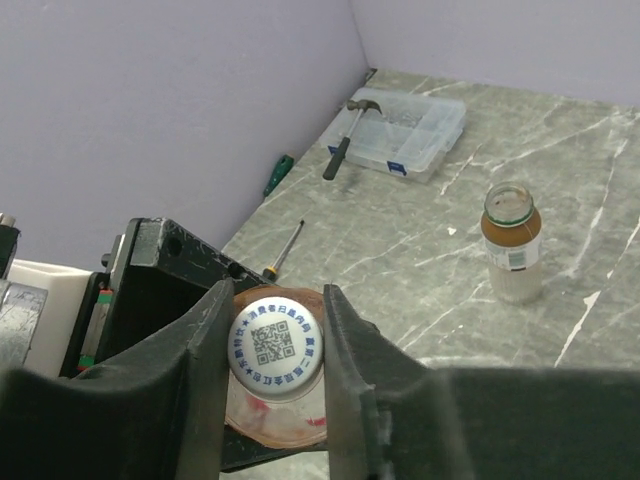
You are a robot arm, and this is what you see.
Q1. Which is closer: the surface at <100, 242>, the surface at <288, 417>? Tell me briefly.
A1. The surface at <288, 417>, by the look of it.

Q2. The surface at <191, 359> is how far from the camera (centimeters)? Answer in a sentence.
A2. The surface at <191, 359> sits about 8.6 centimetres away.

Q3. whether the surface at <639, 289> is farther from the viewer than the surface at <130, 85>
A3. no

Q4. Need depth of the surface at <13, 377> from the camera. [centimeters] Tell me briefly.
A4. 3.8 centimetres, roughly.

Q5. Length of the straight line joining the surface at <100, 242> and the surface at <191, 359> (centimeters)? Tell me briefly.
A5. Approximately 60.7 centimetres.

